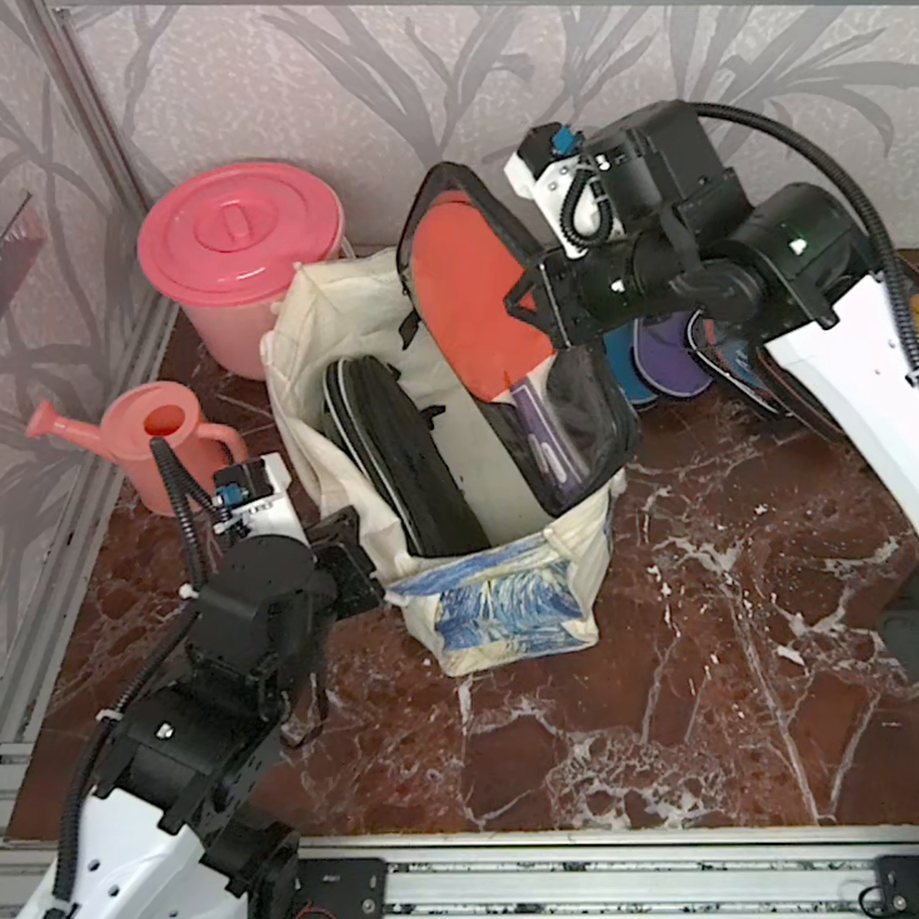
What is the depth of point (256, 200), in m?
1.01
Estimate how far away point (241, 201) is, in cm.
100.9
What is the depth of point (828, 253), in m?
0.50
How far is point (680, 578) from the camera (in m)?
0.94
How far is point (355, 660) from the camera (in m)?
0.89
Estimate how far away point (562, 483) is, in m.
0.71
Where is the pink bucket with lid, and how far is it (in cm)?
(206, 236), 98.9 cm
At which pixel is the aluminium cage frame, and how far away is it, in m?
(145, 274), 0.966 m
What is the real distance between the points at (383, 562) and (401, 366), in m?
0.30
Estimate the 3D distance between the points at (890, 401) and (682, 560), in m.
0.51
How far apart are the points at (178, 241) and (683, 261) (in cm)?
66.8
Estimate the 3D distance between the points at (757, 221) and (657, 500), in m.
0.55
